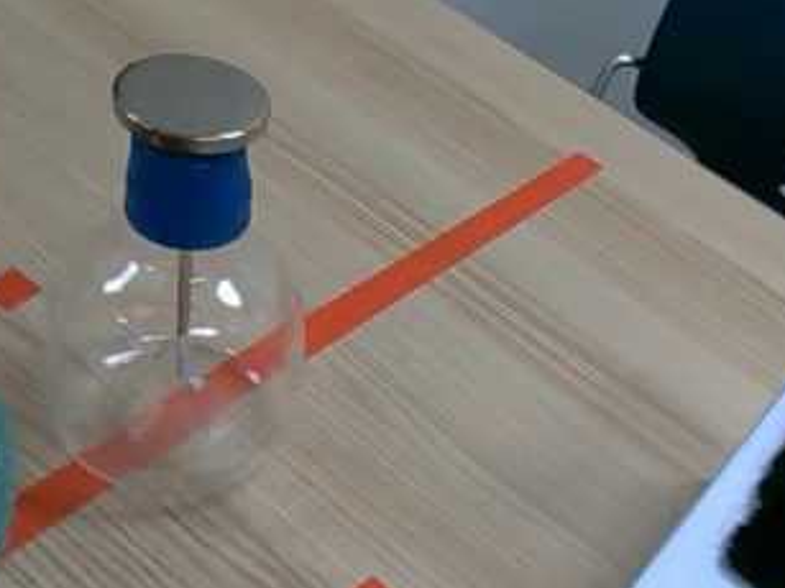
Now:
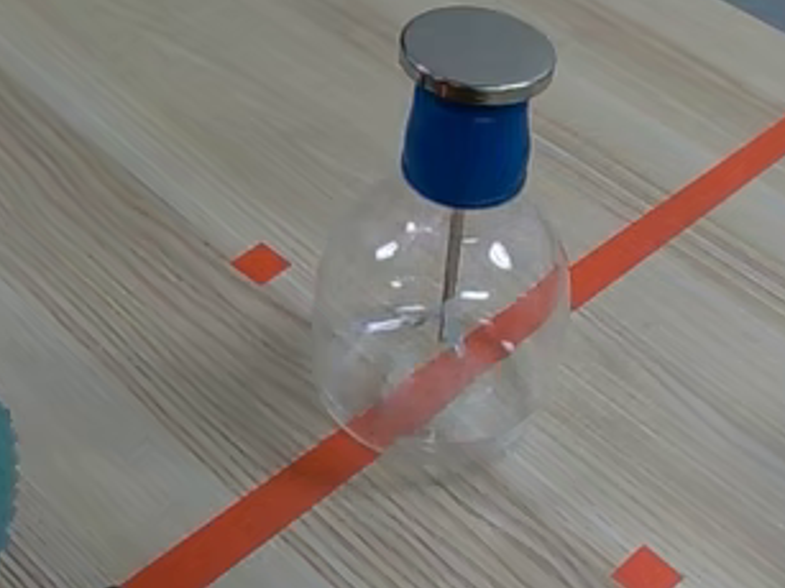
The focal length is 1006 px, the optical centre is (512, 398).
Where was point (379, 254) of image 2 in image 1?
[108, 288]
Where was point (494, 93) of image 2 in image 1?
[206, 142]
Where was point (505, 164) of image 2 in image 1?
[223, 209]
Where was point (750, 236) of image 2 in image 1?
[512, 277]
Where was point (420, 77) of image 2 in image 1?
[132, 125]
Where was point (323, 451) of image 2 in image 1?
[54, 480]
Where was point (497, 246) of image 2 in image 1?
[225, 285]
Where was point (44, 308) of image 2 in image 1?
out of view
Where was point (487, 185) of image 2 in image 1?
[205, 228]
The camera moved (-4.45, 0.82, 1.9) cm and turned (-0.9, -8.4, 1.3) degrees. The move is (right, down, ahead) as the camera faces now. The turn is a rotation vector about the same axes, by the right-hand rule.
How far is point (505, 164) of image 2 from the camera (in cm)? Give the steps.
Same point in image 1: (223, 209)
Lens distortion: small
Corrected for the turn = (223, 209) rotated by (0.9, 8.4, -1.3) degrees = (372, 203)
Shift in x = 372 - 505 = -133 px
Pixels from centre = 372 - 512 = -140 px
Depth = (focal length · move right - pixels from centre · move ahead) / shift = (1006 · (-4.45) - (-140) · 1.9) / (-133) = (-4476.7 - (-266)) / (-133) = -4210.7 / (-133) = 31.7 cm
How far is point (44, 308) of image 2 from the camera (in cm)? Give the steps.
Same point in image 1: out of view, so can't triangulate
Estimated depth ≈ 41.1 cm
